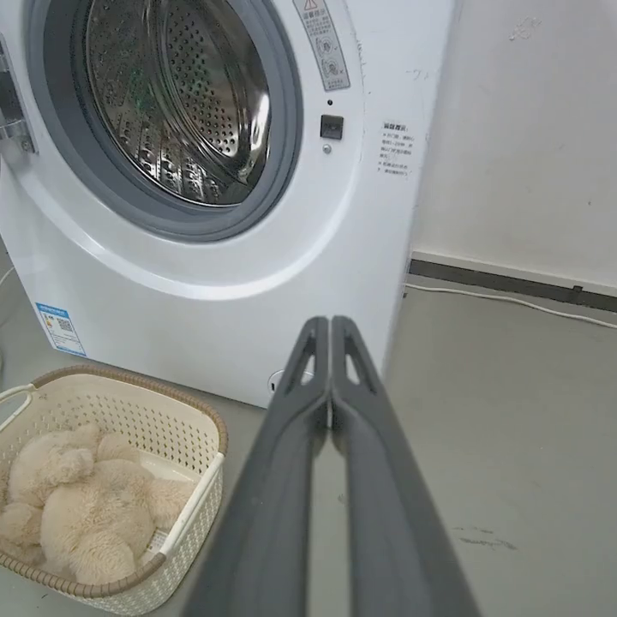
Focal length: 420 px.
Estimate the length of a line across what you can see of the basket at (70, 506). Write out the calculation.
Actual size ~ 25.6 cm
Opposite edges: (37, 583), (128, 375)
Apparent size = sqrt((128 - 37)**2 + (583 - 375)**2) = 227 px
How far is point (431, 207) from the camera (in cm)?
95.8
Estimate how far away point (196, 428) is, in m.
0.565
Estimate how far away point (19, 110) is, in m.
0.511
